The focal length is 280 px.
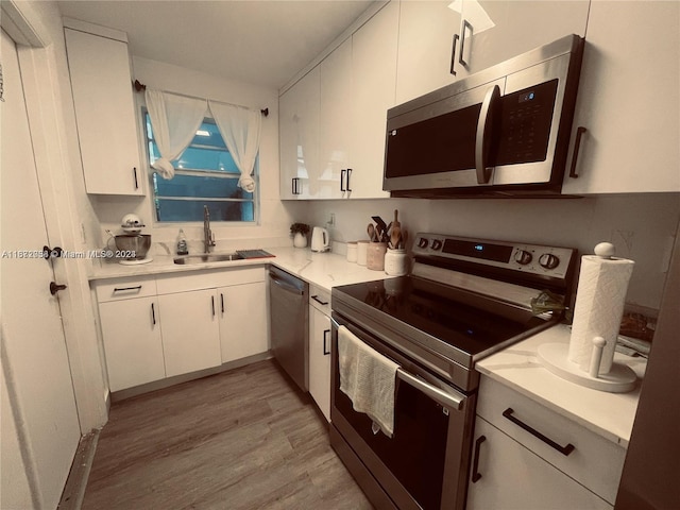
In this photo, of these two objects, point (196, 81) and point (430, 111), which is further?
point (196, 81)

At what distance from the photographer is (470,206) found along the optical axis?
1.46 metres

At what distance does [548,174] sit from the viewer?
2.75 feet

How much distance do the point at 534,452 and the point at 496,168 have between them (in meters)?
0.83

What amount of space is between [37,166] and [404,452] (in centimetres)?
207

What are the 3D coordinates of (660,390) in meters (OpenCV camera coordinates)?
(0.54, 0.23, 0.47)

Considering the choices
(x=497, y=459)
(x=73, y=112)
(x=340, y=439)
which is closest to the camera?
(x=497, y=459)

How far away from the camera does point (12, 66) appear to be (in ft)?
3.90

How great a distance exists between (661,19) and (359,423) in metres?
1.62

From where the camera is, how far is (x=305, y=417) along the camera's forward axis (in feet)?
5.96

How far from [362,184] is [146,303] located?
5.37ft

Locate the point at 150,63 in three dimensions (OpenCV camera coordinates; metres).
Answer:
(-1.52, -1.54, 2.26)

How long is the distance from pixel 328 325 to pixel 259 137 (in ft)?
6.80

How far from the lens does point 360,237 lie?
7.50 ft

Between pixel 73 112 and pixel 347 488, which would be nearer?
pixel 347 488

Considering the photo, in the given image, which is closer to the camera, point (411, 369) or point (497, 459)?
point (497, 459)

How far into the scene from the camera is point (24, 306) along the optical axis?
3.65 ft

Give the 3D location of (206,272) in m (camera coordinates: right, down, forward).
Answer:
(-0.98, 0.13, 2.07)

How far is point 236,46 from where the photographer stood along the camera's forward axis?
2.01 metres

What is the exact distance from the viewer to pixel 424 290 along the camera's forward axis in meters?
1.40

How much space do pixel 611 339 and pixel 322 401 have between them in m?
1.41

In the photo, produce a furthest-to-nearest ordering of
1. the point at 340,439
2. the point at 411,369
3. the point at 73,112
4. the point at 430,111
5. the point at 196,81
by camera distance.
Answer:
the point at 196,81
the point at 73,112
the point at 340,439
the point at 430,111
the point at 411,369

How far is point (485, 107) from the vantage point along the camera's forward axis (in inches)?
35.4
